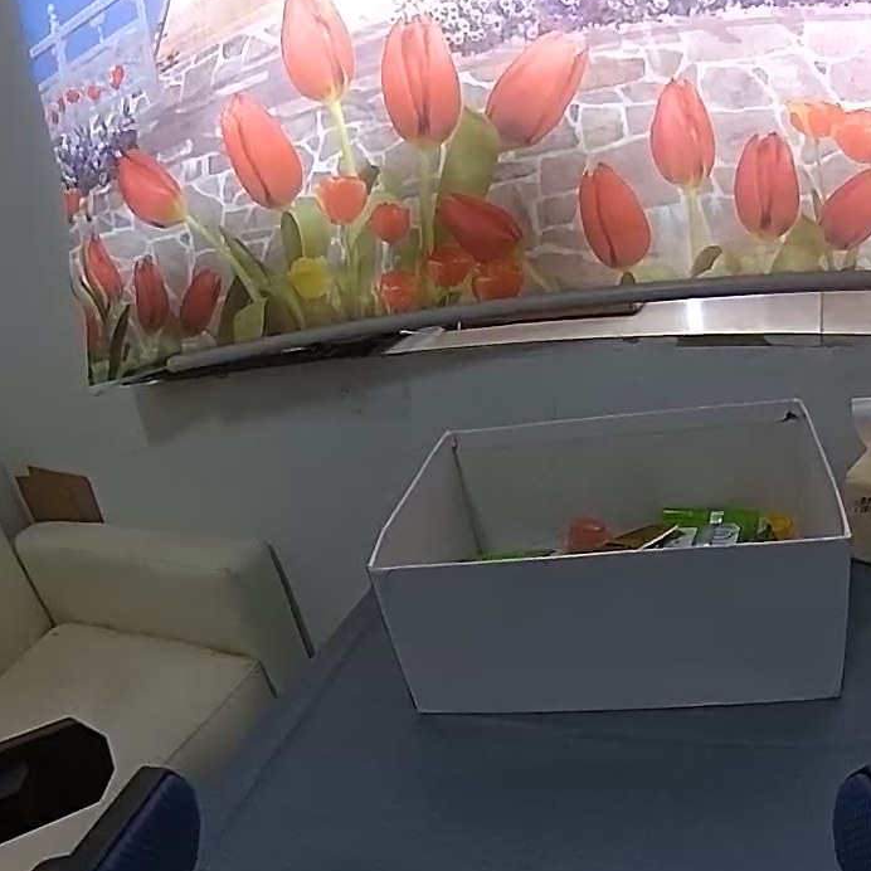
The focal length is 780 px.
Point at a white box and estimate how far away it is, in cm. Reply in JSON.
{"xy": [700, 622], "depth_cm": 44.0}
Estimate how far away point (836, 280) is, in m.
0.632
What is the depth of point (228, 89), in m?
0.675
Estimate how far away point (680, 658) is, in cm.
45.7
